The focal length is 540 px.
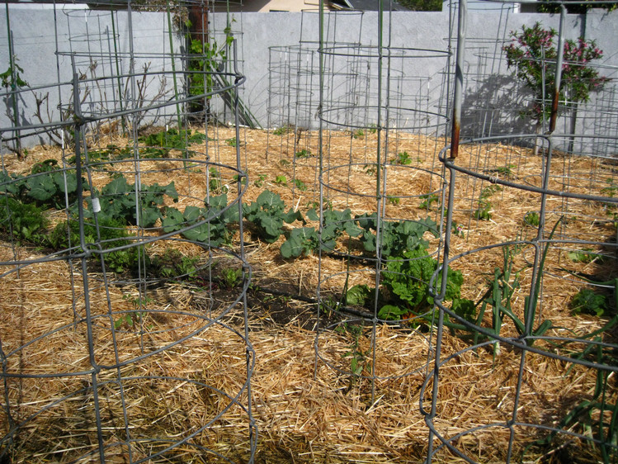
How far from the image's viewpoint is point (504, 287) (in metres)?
3.22

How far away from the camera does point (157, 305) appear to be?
3.65 meters

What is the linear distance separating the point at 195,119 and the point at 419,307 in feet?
26.6

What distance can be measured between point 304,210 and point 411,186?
1740mm

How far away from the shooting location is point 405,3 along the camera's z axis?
32870 millimetres

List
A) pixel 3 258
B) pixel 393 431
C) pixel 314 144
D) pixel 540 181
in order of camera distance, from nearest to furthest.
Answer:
pixel 393 431 < pixel 3 258 < pixel 540 181 < pixel 314 144

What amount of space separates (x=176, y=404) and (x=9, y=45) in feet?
21.0

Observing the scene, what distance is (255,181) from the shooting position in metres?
6.65

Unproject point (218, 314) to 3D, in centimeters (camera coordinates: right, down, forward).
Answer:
(-60, 54, 358)

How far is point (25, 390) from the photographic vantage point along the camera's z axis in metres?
2.84

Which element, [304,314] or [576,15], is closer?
[304,314]

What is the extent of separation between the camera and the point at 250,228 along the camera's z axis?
496cm

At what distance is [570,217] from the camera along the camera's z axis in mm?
5451

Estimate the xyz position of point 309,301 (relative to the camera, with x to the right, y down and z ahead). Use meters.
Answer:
(0.00, 0.49, 3.80)

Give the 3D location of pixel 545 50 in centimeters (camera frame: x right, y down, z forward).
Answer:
(366, -280, 836)

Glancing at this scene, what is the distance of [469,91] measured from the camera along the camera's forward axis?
380 inches

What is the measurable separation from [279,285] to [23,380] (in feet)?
5.71

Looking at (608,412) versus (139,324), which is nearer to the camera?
(608,412)

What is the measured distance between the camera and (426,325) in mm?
3433

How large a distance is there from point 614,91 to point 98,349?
8.55m

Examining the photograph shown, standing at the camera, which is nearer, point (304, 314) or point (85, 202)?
point (304, 314)

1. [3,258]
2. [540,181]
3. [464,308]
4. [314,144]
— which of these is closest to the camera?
[464,308]

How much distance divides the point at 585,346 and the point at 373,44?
8312 mm
